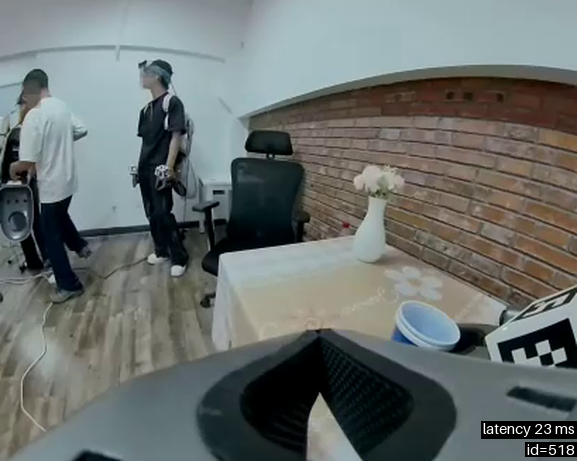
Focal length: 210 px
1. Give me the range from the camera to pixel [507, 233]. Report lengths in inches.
19.5 in
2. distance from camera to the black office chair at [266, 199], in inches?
58.3 in
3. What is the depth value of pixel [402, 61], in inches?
24.0 in
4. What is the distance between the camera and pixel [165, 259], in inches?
76.4 in
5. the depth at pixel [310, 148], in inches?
55.6 in
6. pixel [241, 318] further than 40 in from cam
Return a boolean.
false
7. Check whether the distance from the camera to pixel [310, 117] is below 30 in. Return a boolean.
false
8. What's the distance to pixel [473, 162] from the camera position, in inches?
22.5 in
